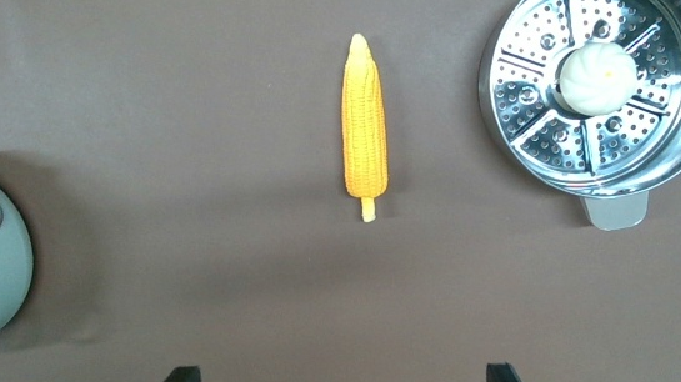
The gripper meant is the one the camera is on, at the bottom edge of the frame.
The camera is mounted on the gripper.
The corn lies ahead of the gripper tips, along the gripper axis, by 374 mm.
